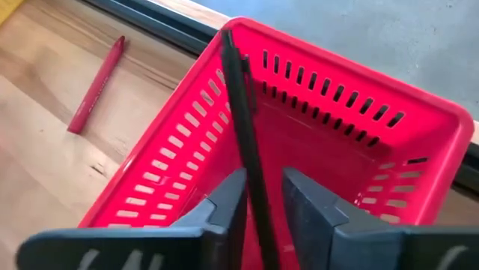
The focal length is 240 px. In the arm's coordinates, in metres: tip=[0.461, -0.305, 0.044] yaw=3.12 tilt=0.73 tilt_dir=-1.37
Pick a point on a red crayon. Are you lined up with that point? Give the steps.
Red crayon: pixel (95, 85)
Going straight down, the gripper lands at: (267, 176)
Gap right in the picture ≈ -0.140 m
Gap up in the picture ≈ 0.083 m
Picture right, in the arm's axes = (cos(yaw), sin(yaw)) = (cos(3.12), sin(3.12)) = (-1.000, 0.022)
Picture up, in the arm's axes = (-sin(yaw), cos(yaw)) = (-0.022, -1.000)
Move = gap right * picture right + gap up * picture up = -0.140 * (-1.000, 0.022) + 0.083 * (-0.022, -1.000) = (0.138, -0.086) m
Goal = tip + move = (0.461, -0.305) + (0.138, -0.086) = (0.599, -0.391) m
Length of the move = sqrt(0.138^2 + (-0.086)^2) = 0.163 m
Lined up (within 0.02 m)? 0.163 >= 0.02, so no
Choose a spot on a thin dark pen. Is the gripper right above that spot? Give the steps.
Thin dark pen: pixel (239, 112)
Going straight down, the gripper lands at: (267, 176)
Gap right in the picture ≈ -0.010 m
Gap up in the picture ≈ 0.026 m
Picture right, in the arm's axes = (cos(yaw), sin(yaw)) = (cos(3.12), sin(3.12)) = (-1.000, 0.022)
Picture up, in the arm's axes = (-sin(yaw), cos(yaw)) = (-0.022, -1.000)
Move = gap right * picture right + gap up * picture up = -0.010 * (-1.000, 0.022) + 0.026 * (-0.022, -1.000) = (0.009, -0.026) m
Goal = tip + move = (0.461, -0.305) + (0.009, -0.026) = (0.470, -0.331) m
Length of the move = sqrt(0.009^2 + (-0.026)^2) = 0.028 m
Lined up (within 0.02 m)? 0.028 >= 0.02, so no
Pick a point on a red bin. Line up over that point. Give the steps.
Red bin: pixel (337, 150)
Going straight down, the gripper lands at: (267, 176)
Gap right in the picture ≈ 0.040 m
Gap up in the picture ≈ 0.022 m
Picture right, in the arm's axes = (cos(yaw), sin(yaw)) = (cos(3.12), sin(3.12)) = (-1.000, 0.022)
Picture up, in the arm's axes = (-sin(yaw), cos(yaw)) = (-0.022, -1.000)
Move = gap right * picture right + gap up * picture up = 0.040 * (-1.000, 0.022) + 0.022 * (-0.022, -1.000) = (-0.040, -0.021) m
Goal = tip + move = (0.461, -0.305) + (-0.040, -0.021) = (0.421, -0.326) m
Length of the move = sqrt((-0.040)^2 + (-0.021)^2) = 0.045 m
Already lined up (within 0.02 m)? 0.045 >= 0.02, so no
